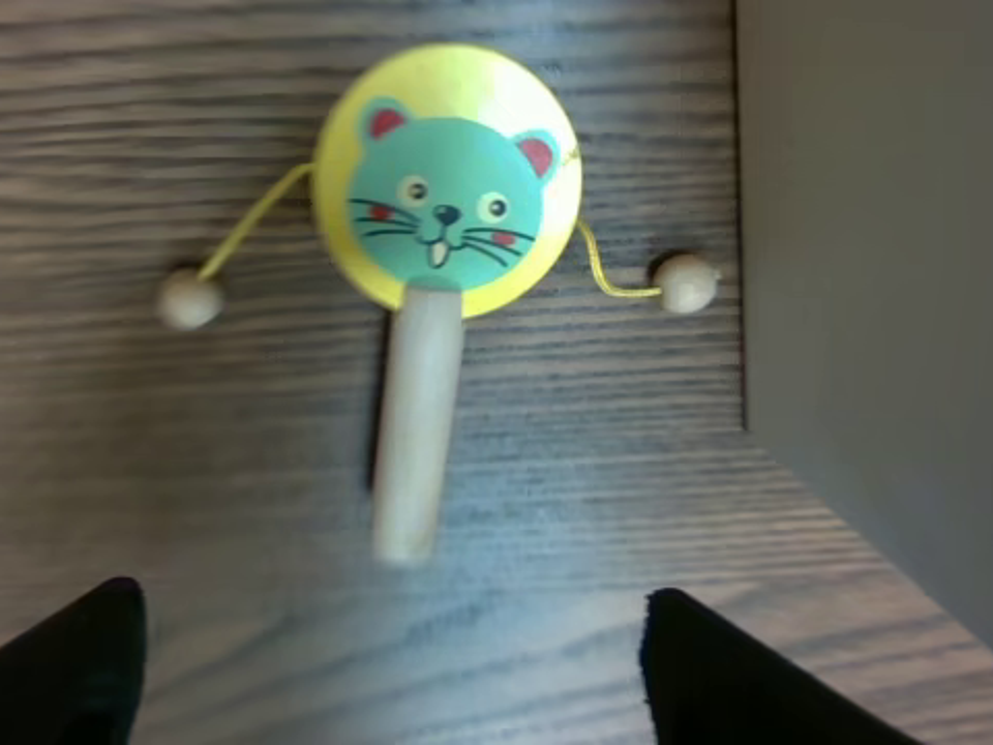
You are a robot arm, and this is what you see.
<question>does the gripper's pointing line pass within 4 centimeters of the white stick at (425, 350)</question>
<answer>Yes.</answer>
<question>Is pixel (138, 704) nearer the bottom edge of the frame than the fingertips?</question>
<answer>Yes.</answer>
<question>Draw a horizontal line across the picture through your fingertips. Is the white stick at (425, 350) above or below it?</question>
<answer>Above.</answer>
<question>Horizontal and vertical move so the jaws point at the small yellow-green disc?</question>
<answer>1.0 centimeters right, then 5.0 centimeters up.</answer>
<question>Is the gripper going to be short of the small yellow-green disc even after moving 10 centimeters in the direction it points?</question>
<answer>No.</answer>
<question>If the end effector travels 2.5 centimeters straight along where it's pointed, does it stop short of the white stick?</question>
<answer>Yes.</answer>
